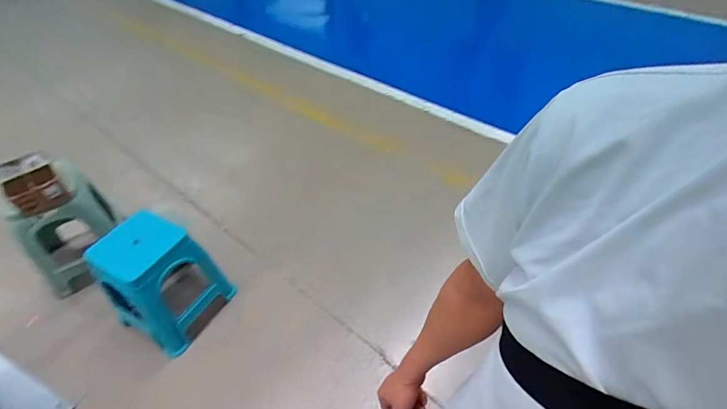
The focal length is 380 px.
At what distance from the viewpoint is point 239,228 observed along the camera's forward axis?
205.5cm

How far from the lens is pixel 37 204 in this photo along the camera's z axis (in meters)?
1.428

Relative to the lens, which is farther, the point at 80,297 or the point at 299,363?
the point at 80,297

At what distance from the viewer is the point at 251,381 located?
1441mm

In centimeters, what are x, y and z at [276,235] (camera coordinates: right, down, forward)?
(-47.9, 17.0, 209.9)

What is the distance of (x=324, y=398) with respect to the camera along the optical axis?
4.606ft

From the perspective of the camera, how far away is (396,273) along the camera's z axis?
5.863 ft

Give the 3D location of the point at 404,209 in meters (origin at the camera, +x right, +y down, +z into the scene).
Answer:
(0.235, 0.031, 2.196)

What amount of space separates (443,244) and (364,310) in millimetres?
488

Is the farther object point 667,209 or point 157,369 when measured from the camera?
point 157,369

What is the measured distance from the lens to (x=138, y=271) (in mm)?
1316

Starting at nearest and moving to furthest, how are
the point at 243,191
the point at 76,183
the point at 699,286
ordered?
1. the point at 699,286
2. the point at 76,183
3. the point at 243,191

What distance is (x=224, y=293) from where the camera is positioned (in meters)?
1.648

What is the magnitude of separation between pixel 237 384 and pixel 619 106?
155.0cm

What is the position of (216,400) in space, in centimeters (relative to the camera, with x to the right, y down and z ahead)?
(-53.9, 71.8, 139.9)

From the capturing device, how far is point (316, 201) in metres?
2.048

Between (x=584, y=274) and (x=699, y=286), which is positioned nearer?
(x=699, y=286)

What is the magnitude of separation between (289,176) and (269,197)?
6.91 inches

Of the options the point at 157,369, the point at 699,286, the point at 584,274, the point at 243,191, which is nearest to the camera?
the point at 699,286

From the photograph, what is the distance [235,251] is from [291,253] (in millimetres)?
307

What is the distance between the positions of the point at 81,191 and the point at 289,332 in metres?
1.077

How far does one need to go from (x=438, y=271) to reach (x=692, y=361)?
1.633 m

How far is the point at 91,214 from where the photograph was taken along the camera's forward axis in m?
1.670
